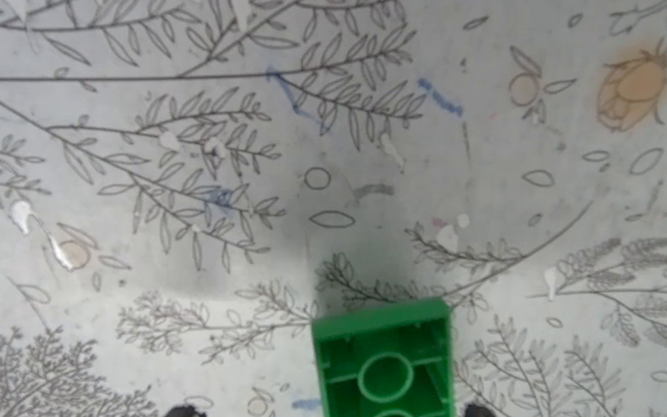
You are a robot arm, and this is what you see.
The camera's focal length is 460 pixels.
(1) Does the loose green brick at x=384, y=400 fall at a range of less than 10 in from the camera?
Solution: yes
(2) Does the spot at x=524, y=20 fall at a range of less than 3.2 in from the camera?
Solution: no
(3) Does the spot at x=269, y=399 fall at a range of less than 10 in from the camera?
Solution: yes
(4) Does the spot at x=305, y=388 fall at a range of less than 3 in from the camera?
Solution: no
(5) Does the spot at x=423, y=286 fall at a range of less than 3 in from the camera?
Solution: no
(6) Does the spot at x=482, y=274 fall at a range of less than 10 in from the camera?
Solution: yes
